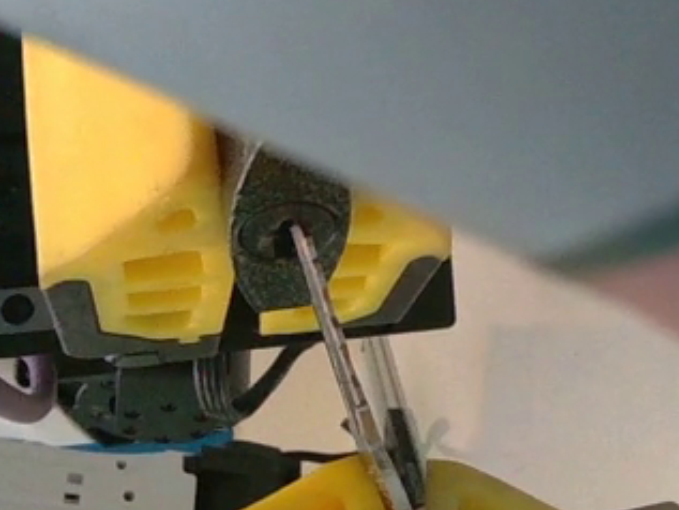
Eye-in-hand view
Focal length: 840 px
Prompt: Tell me the distance between the spot at 217,296 and the padlock seen at 288,226. [metres]
Response: The vector from the spot at 217,296 to the padlock seen at 288,226 has a length of 0.027m.

Prompt: What is the distance between the camera and the padlock seen at 288,226 (metres)?
Response: The padlock seen at 288,226 is at a depth of 0.099m.

Prompt: Which of the spot at 97,223 and the spot at 127,500 is at the front, depth-wise?
Response: In this photo, of the spot at 97,223 and the spot at 127,500, the one closer to the camera is the spot at 97,223.

Prompt: What is the distance between the camera and the spot at 292,258 (metres)?
Response: The distance between the camera and the spot at 292,258 comes out to 0.105m.

Prompt: depth from camera for the spot at 217,296
[metres]
Response: The spot at 217,296 appears at a camera distance of 0.122m.

Prompt: What's the depth to the spot at 101,211 (metres)?
Response: The range from the camera to the spot at 101,211 is 0.102m.

Prompt: camera to the spot at 172,264 distance pls
[metres]
Response: The range from the camera to the spot at 172,264 is 0.113m.

